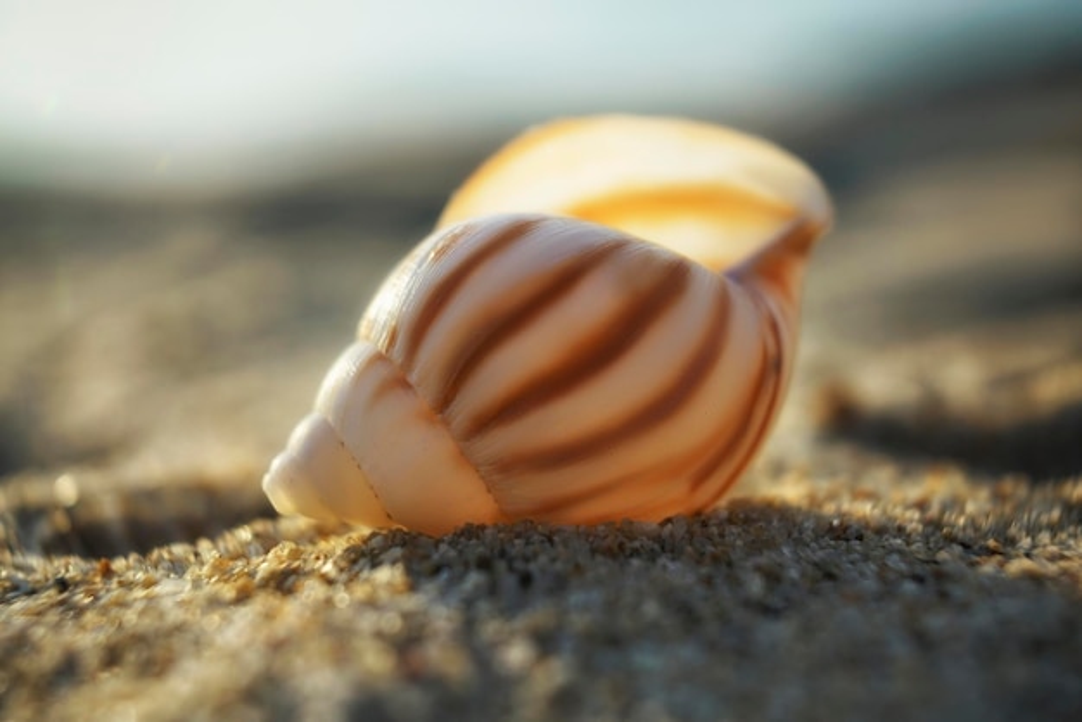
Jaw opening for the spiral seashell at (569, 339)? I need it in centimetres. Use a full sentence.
Edge to edge, the spiral seashell at (569, 339) spans 2.2 centimetres.
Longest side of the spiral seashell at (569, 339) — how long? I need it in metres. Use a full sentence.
The longest visible dimension of the spiral seashell at (569, 339) is 0.035 metres.
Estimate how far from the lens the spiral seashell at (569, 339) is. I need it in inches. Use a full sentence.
The range from the camera to the spiral seashell at (569, 339) is 3.2 inches.
